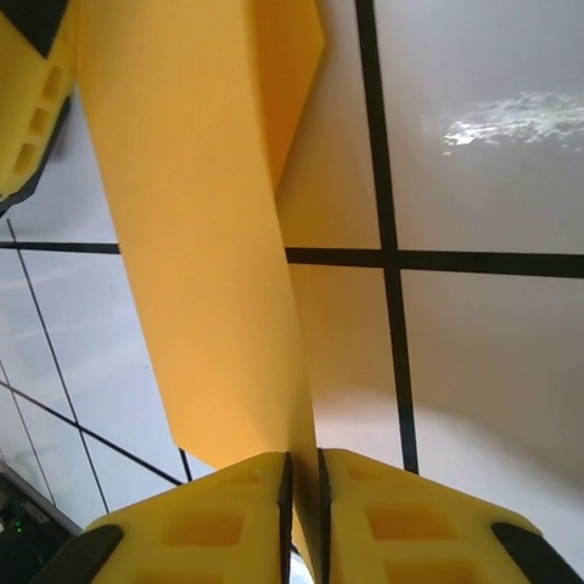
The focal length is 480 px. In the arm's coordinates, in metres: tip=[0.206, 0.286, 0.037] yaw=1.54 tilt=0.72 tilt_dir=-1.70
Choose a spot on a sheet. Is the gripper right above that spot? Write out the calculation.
Sheet: at (198, 243)
Going straight down, the gripper lands at: (304, 474)
Error right in the image ≈ -0.051 m
Error up in the image ≈ 0.033 m
Image right, in the arm's axes = (cos(yaw), sin(yaw)) = (cos(1.54), sin(1.54)) = (0.031, 1.000)
Image up, in the arm's axes = (-sin(yaw), cos(yaw)) = (-1.000, 0.031)
Move = error right · image right + error up · image up = -0.051 · (0.031, 1.000) + 0.033 · (-1.000, 0.031) = (-0.035, -0.050) m
Target = tip + move = (0.206, 0.286) + (-0.035, -0.050) = (0.171, 0.236) m
Length of the move = √((-0.035)² + (-0.050)²) = 0.061 m
Lined up (within 0.02 m)? 0.061 ≥ 0.02, so no
